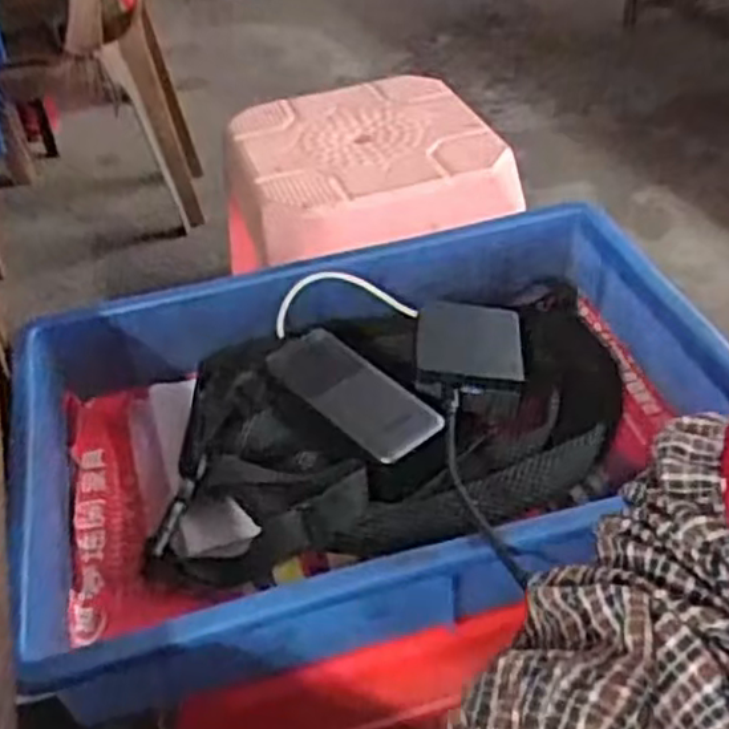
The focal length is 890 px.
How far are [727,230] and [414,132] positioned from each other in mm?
887

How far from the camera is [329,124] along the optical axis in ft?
3.459

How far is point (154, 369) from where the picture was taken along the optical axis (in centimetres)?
66.4

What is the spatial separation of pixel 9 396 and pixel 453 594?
0.990 feet

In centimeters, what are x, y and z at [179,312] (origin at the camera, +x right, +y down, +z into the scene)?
(-13.3, -3.7, 64.1)

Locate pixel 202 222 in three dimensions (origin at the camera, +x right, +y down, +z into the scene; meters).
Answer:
(-0.343, -0.301, 1.876)

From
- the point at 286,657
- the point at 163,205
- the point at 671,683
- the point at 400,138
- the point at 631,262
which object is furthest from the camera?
the point at 163,205

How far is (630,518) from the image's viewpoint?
35.7 cm

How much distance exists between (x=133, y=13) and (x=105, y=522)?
1.425 meters

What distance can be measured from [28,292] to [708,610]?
1.568 meters

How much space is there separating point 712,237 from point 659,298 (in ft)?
3.704

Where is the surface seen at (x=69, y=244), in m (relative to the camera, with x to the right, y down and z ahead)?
(-0.654, -0.265, 1.967)

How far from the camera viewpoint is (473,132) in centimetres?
98.1

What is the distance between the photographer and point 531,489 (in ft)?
1.789

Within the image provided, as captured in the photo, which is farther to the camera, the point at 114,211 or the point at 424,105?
the point at 114,211

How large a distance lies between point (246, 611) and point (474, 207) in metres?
0.616

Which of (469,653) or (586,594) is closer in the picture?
(586,594)

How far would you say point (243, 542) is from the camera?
1.813ft

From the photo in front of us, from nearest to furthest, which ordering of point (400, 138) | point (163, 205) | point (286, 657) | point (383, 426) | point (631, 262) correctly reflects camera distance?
point (286, 657) → point (383, 426) → point (631, 262) → point (400, 138) → point (163, 205)

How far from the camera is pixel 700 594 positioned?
316 mm

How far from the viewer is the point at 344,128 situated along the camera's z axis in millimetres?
1040

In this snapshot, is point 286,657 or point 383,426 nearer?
point 286,657

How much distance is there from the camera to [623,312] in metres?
0.646
